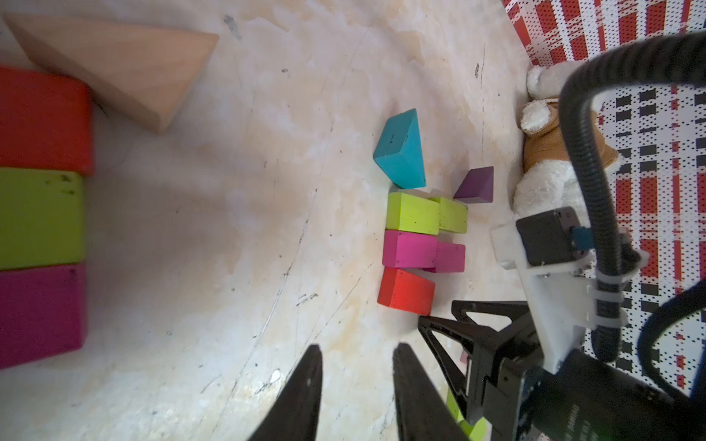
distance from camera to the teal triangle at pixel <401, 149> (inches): 7
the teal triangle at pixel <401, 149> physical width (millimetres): 38
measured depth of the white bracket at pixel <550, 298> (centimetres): 16
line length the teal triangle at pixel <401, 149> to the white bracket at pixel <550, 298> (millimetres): 134
